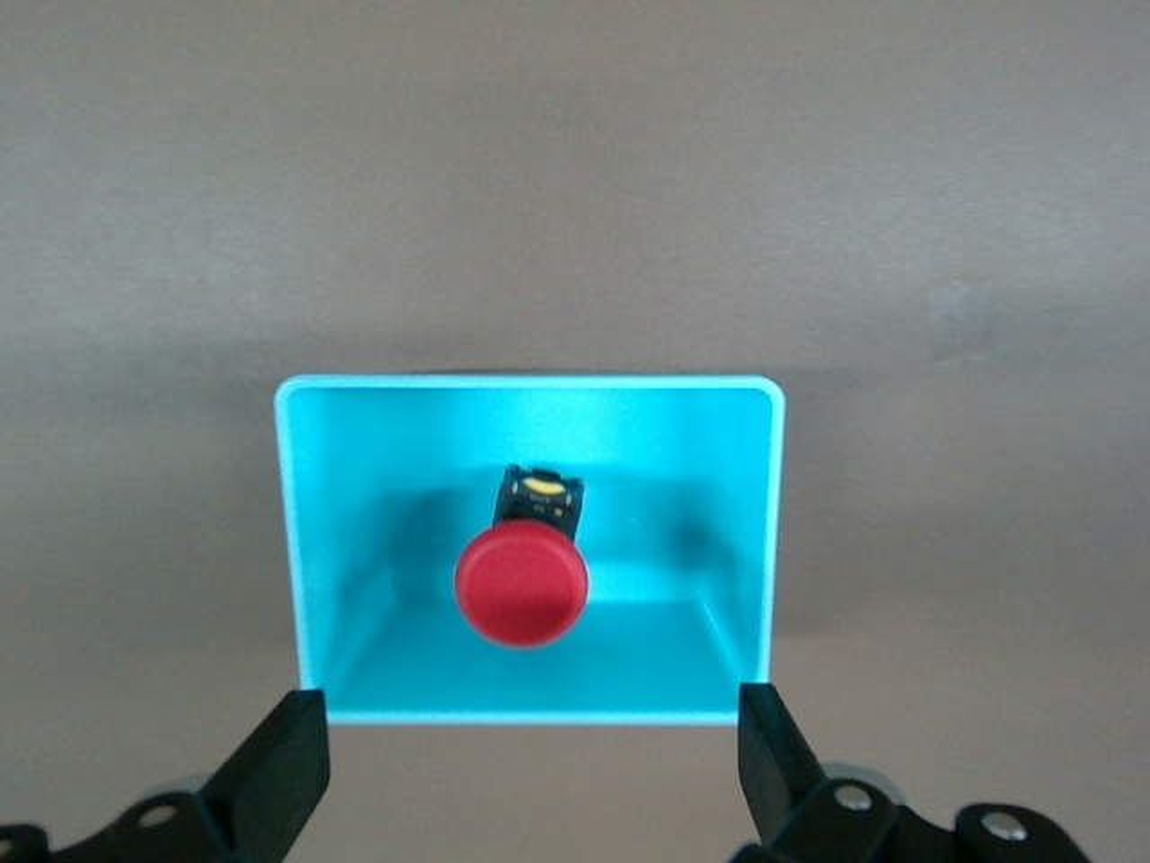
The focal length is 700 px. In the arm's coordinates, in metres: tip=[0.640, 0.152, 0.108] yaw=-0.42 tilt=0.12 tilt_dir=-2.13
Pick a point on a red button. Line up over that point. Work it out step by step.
Red button: pixel (521, 576)
Where the gripper would land: (546, 630)
Offset right in the image ≈ -0.006 m
Offset up in the image ≈ 0.017 m
Image right, in the arm's axes = (cos(yaw), sin(yaw)) = (cos(-0.42), sin(-0.42)) = (0.913, -0.408)
Image up, in the arm's axes = (-sin(yaw), cos(yaw)) = (0.408, 0.913)
Move = offset right · image right + offset up · image up = -0.006 · (0.913, -0.408) + 0.017 · (0.408, 0.913) = (0.001, 0.018) m
Target = tip + move = (0.640, 0.152) + (0.001, 0.018) = (0.641, 0.170) m
Distance to move = √(0.001² + 0.018²) = 0.018 m
Lined up to begin with (within 0.02 m)? 0.018 < 0.02, so yes
